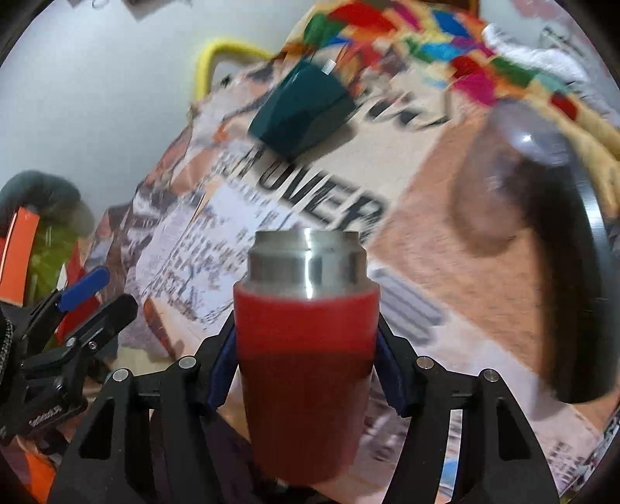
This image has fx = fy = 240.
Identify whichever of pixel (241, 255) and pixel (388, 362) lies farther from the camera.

pixel (241, 255)

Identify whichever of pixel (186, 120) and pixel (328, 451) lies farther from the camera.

pixel (186, 120)

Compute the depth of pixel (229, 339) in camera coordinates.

~0.090 meters

